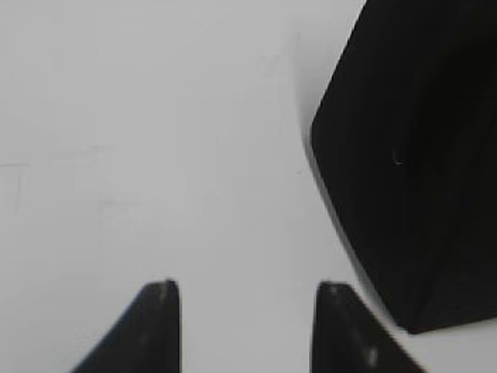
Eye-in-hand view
Quick one: depth of the bag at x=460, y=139 (centimetres)? Roughly is fine.
Answer: about 31 cm
The bag, relative to the gripper: left side or right side?
Answer: right
